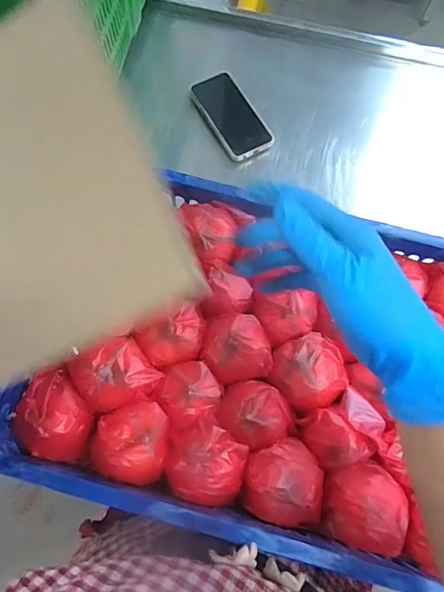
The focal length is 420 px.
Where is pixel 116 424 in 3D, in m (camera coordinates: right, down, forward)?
(-0.098, 0.119, 0.388)

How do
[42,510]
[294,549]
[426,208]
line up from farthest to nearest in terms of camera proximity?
[42,510] → [426,208] → [294,549]

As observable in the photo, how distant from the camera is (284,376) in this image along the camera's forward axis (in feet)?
1.386

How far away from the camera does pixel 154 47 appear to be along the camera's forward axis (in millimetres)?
753

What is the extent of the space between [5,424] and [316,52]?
780 millimetres

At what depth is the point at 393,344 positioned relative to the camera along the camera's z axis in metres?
0.227

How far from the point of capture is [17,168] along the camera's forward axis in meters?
0.436

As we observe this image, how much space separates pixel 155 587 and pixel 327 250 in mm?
222

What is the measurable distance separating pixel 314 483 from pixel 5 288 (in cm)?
38.3

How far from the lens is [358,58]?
0.769m

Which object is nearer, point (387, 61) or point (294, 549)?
point (294, 549)

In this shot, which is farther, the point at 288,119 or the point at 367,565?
the point at 288,119

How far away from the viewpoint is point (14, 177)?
17.19 inches

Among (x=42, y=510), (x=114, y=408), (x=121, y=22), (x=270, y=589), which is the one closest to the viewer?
(x=270, y=589)

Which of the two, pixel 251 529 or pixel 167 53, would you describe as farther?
pixel 167 53

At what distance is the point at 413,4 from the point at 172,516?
2.211 m

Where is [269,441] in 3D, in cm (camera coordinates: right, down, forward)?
(4.6, 13.9, 40.0)

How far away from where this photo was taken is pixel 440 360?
0.728ft

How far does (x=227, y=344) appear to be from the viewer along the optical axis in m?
0.426

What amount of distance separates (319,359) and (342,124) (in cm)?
46.3

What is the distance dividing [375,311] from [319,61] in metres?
0.708

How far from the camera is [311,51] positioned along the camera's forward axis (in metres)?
0.771

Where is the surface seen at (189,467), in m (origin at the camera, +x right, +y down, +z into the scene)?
(-0.030, 0.157, 0.384)
